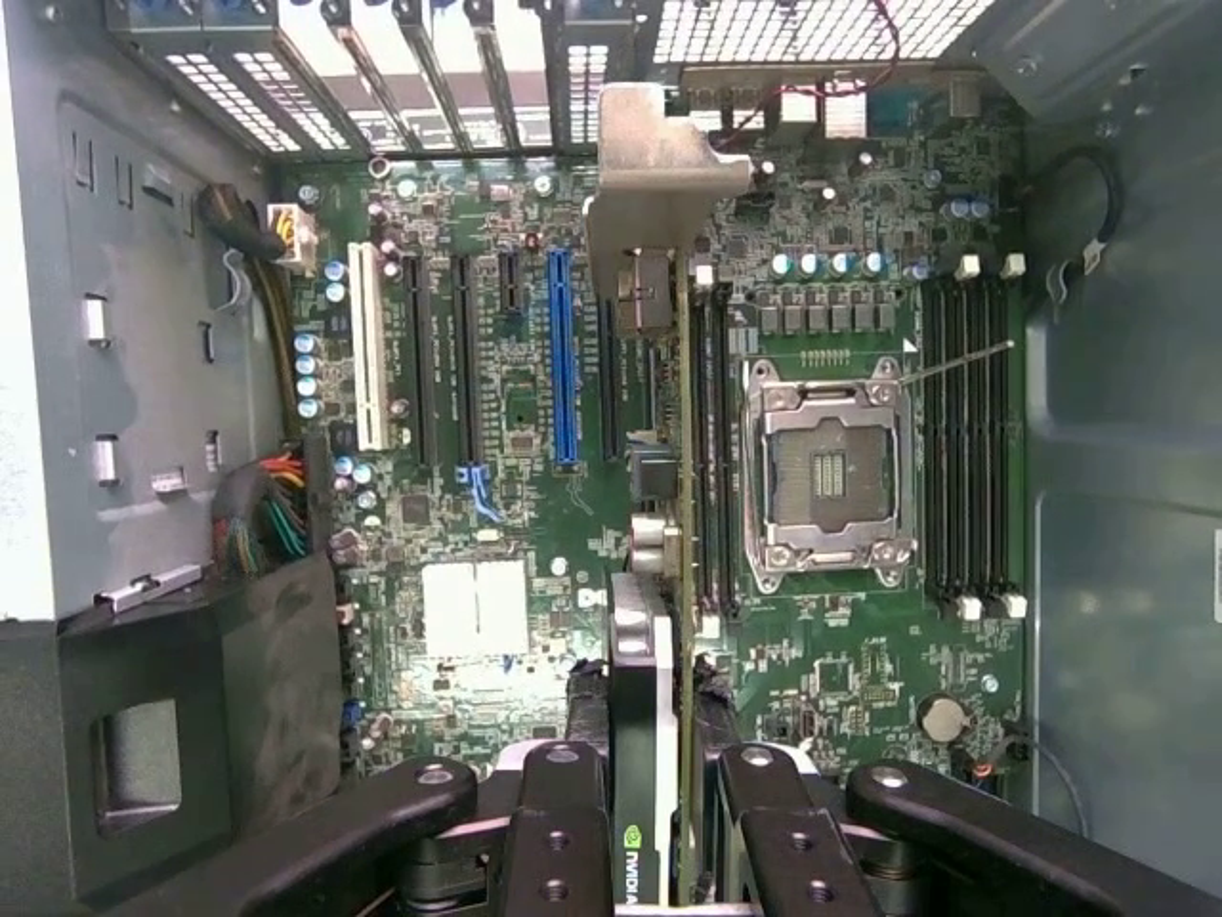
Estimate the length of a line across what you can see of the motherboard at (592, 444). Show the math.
Real size: about 30.6 cm
Opposite edges: (335, 454), (1020, 430)
Size in the image = sqrt((1020 - 335)^2 + (454 - 430)^2) = 685 px
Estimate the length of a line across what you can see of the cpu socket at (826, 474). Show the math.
Real size: about 8.4 cm
Opposite edges: (823, 380), (830, 569)
Size in the image = sqrt((830 - 823)^2 + (569 - 380)^2) = 189 px
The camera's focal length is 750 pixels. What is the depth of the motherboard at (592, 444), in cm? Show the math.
Distance = focal length * real size / size in the image = 750 * 30.6 / 685 = 33.5 cm
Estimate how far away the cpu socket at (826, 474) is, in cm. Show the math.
Distance = focal length * real size / size in the image = 750 * 8.4 / 189 = 33.3 cm
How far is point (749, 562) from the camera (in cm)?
33.7
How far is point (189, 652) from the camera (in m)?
0.21
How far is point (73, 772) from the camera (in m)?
0.19
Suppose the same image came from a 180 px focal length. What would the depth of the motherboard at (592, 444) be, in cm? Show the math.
Distance = focal length * real size / size in the image = 180 * 30.6 / 685 = 8.0 cm
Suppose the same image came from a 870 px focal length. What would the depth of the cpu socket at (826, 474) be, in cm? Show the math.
Distance = focal length * real size / size in the image = 870 * 8.4 / 189 = 38.7 cm
